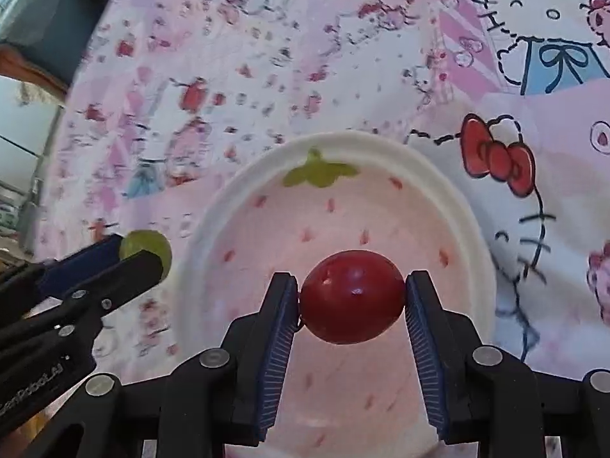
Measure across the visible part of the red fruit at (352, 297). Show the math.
Physical span ~ 3.0 cm
Endpoints: (352, 250), (352, 344)
Apparent span = 344 - 250 = 94 px
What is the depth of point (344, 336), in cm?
11.6
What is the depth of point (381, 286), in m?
0.115
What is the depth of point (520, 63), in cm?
19.8
